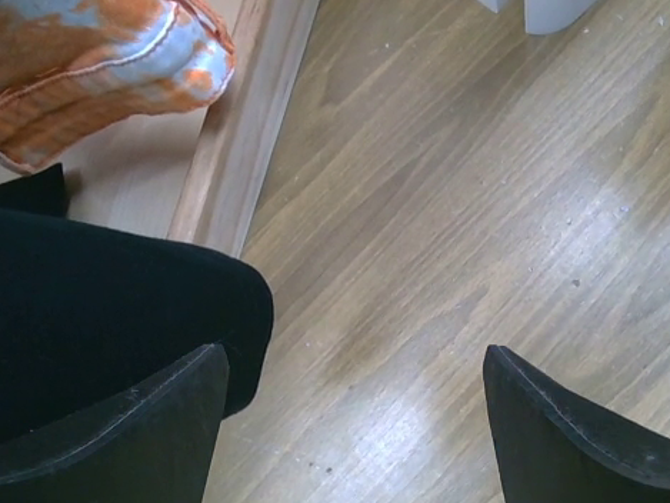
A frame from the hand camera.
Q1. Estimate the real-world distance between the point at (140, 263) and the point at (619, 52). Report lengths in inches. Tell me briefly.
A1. Somewhere around 10.5 in.

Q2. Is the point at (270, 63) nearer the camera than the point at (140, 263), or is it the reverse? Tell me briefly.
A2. Looks like the point at (140, 263).

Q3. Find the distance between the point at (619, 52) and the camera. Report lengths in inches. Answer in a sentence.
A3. It's about 11.7 in away.

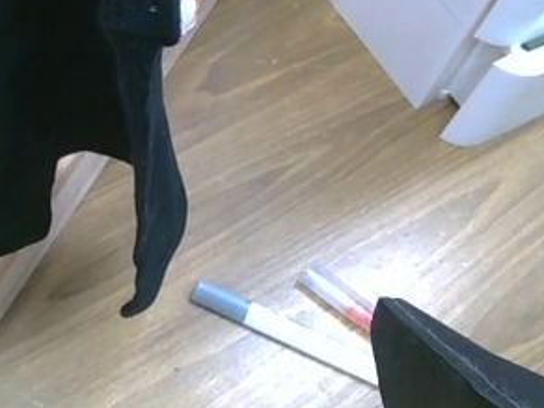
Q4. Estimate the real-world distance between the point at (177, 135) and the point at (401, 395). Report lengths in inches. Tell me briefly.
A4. Somewhere around 12.3 in.

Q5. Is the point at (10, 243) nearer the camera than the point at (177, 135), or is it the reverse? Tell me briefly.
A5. Looks like the point at (10, 243).

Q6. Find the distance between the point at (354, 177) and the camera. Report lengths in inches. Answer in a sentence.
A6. It's about 17.2 in away.

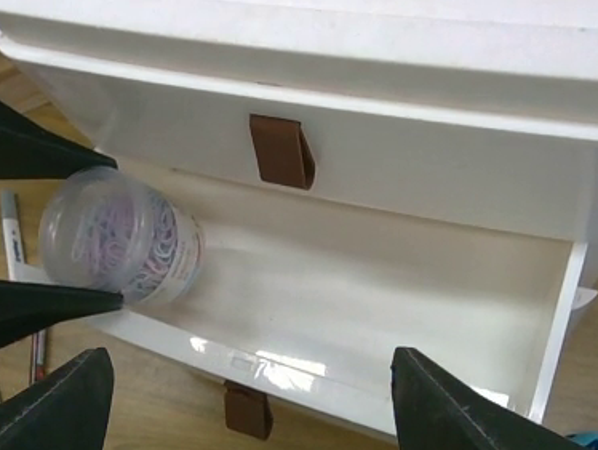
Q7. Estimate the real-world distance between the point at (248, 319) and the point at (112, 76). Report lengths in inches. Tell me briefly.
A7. Somewhere around 6.0 in.

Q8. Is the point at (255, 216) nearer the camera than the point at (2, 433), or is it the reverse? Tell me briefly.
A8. Looks like the point at (2, 433).

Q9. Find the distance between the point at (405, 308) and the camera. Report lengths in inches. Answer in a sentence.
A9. It's about 12.8 in away.

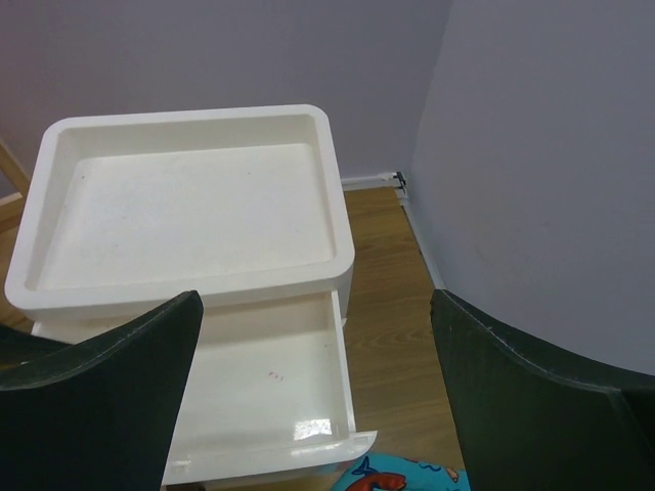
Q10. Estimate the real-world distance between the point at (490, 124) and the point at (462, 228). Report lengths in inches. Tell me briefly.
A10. Somewhere around 6.5 in.

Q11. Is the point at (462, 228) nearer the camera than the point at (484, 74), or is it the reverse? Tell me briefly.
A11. Looks like the point at (484, 74).

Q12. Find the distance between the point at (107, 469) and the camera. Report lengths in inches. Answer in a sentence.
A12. It's about 3.4 in away.

